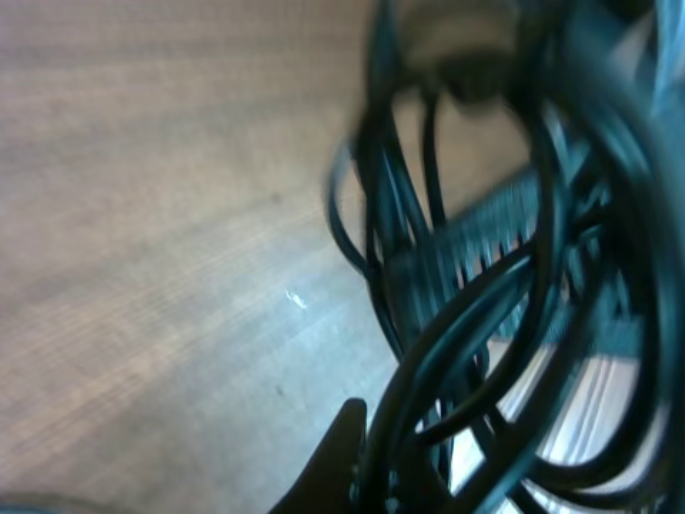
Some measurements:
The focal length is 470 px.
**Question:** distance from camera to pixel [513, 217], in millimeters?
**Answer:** About 104 millimeters from the camera.

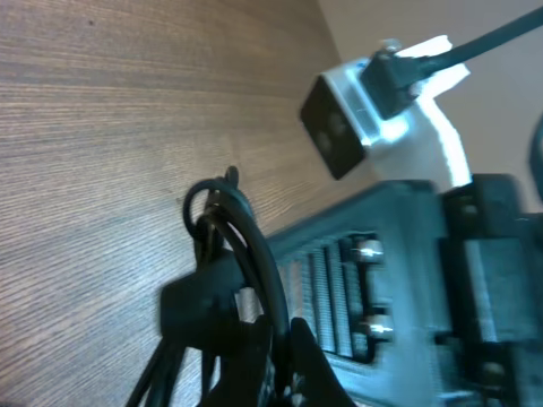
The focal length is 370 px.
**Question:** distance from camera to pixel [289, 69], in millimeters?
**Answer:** About 536 millimeters from the camera.

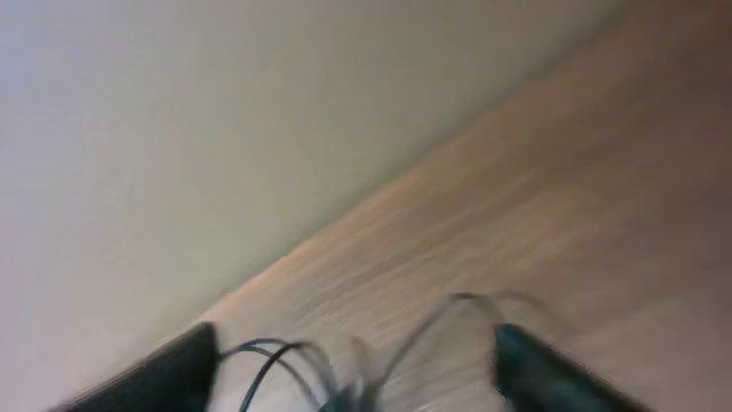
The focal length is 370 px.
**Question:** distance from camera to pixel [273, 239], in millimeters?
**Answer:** About 471 millimeters from the camera.

